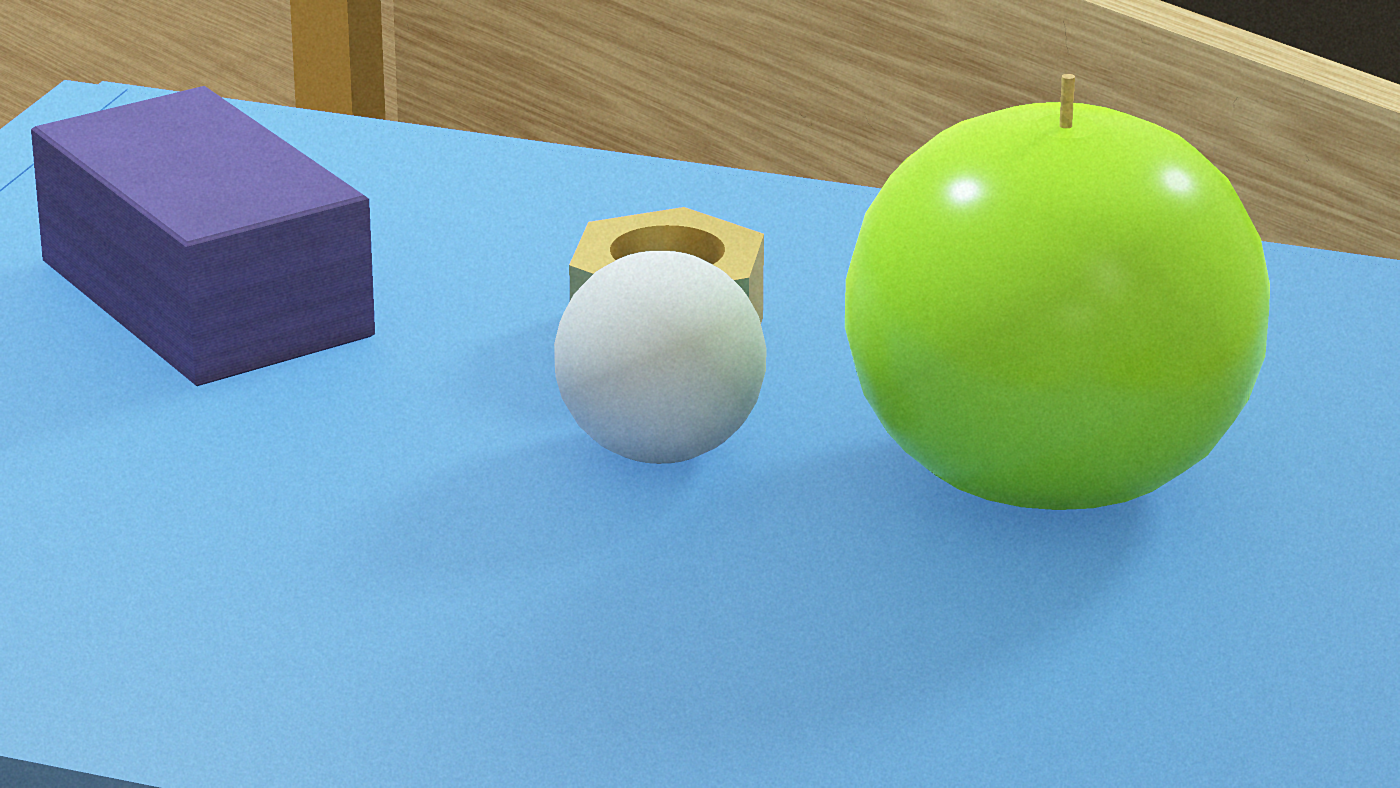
Q: How far back from the lens is the ball at 660,357, in centimeters? Use a full sentence.
A: The z-distance from the camera to the ball at 660,357 is 70cm.
Q: What distance is the box at 204,233 from the camera at, in centimeters? Use a full sentence.
A: The distance from the camera to the box at 204,233 comes out to 75cm.
Q: Compare the depth of the point at 11,105 and the point at 266,107; which is closer to the camera? Use a full sentence.
A: Of the point at 11,105 and the point at 266,107, the lower depth value goes to the point at 266,107.
Q: I need to know if the point at 1373,232 is closer than 72cm to the camera. Yes or no?
A: no
Q: What's the camera depth reading for the point at 53,380, in centimeters? Use a full sentence.
A: Along the camera's viewing axis, the point at 53,380 is 76cm out.
Q: Is the camera more than 200cm away from the point at 106,70? Yes or no?
A: yes
